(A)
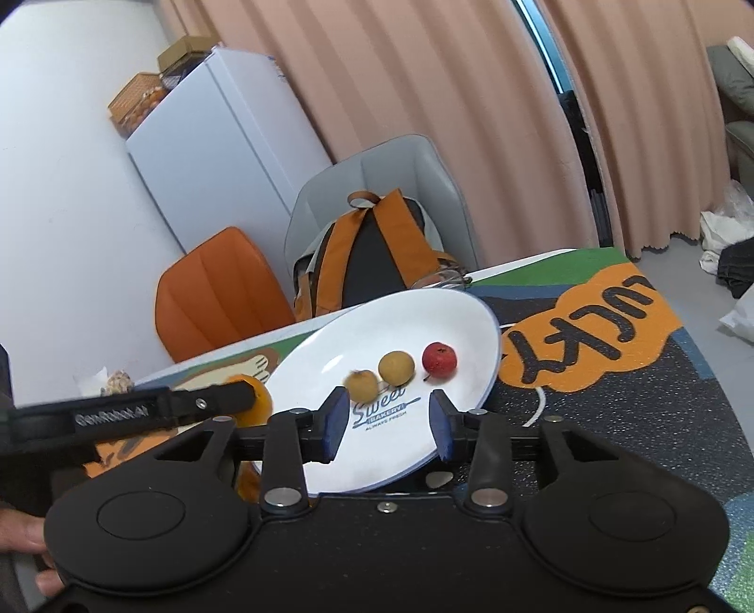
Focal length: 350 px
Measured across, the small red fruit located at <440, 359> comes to 2.6 cm.
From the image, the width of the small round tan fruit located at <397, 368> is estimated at 2.8 cm.
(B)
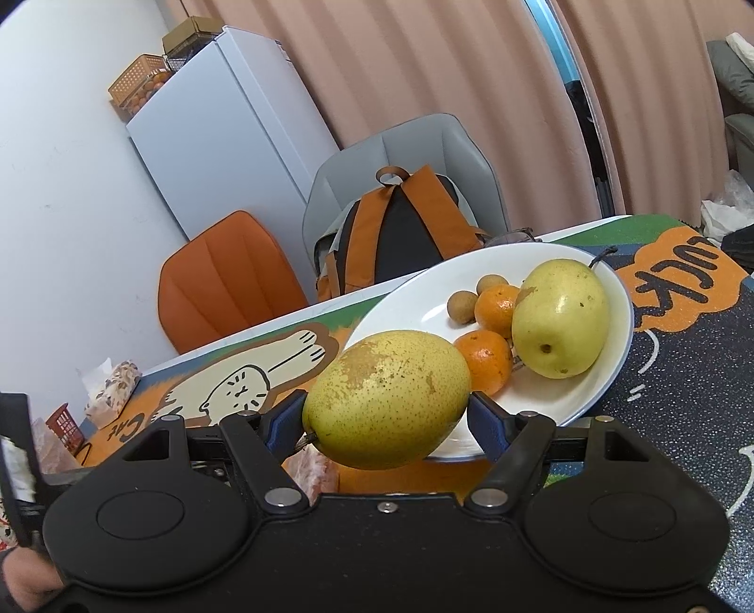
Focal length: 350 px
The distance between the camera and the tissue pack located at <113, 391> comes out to 50.6 cm.
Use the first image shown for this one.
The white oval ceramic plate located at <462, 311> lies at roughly 27.0 cm from the camera.
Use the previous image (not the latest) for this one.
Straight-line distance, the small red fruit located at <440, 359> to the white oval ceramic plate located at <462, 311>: 4.6 cm.
